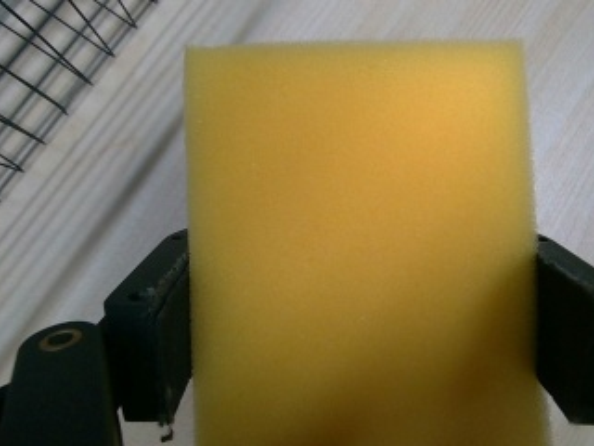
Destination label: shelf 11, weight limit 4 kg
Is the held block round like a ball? No, the held block is rectangular with straight edges.
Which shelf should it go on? Shelf 11
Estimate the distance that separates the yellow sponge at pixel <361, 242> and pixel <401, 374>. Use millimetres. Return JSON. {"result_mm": 27}
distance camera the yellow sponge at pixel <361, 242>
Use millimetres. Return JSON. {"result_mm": 77}
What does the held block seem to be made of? It seems to be made of soft foam.
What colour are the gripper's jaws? The gripper's jaws are black.
